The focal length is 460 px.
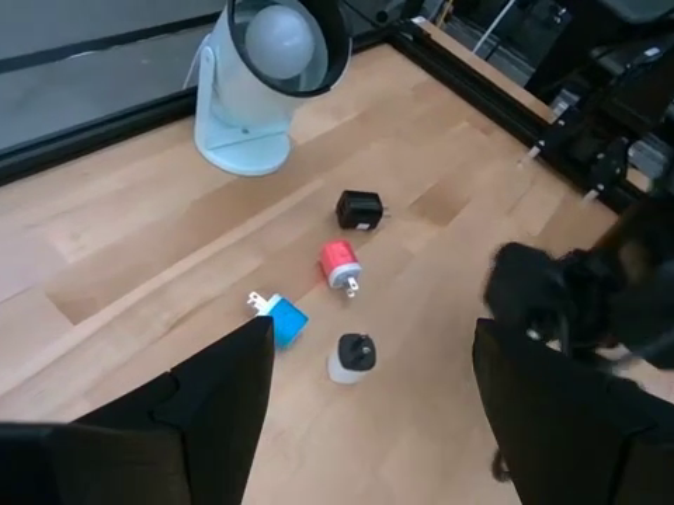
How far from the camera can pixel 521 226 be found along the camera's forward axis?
605 millimetres

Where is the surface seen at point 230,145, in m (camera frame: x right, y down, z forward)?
(-0.113, -0.115, 0.485)

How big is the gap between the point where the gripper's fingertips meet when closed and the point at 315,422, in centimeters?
26.6

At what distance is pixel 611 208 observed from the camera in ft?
2.363

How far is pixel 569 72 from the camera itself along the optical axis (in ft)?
3.418

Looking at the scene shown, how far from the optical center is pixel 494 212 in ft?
1.980

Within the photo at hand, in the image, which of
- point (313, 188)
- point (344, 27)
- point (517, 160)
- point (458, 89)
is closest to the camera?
point (344, 27)

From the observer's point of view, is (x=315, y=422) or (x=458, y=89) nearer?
(x=315, y=422)

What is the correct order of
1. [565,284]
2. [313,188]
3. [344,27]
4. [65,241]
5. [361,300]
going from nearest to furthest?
[565,284] < [65,241] < [344,27] < [361,300] < [313,188]

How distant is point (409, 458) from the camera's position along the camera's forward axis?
36.0cm

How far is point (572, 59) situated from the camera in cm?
102.8

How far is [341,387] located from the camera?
37.6 cm

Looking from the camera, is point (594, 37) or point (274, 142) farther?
point (594, 37)

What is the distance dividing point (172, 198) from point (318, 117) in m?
0.242

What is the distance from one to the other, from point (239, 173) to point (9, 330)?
0.822 ft

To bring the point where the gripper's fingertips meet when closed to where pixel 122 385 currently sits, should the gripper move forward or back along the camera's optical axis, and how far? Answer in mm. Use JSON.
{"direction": "forward", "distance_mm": 207}

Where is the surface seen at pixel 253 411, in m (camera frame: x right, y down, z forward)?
(-0.016, 0.031, 0.087)

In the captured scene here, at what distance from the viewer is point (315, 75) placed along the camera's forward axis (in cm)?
40.8

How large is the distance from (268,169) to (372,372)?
0.793ft

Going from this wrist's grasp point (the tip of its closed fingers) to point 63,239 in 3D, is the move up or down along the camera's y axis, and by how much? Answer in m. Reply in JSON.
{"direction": "up", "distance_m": 0.031}

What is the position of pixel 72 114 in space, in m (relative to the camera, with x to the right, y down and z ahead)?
(-0.947, -0.495, 1.602)

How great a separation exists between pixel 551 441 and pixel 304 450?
0.953 ft

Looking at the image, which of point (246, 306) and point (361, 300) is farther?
point (361, 300)

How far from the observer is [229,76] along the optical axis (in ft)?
1.248

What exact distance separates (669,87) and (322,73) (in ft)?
1.417

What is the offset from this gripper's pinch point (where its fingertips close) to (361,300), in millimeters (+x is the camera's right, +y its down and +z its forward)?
(15, 26, 328)

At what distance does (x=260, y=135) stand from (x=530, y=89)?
2.840 ft
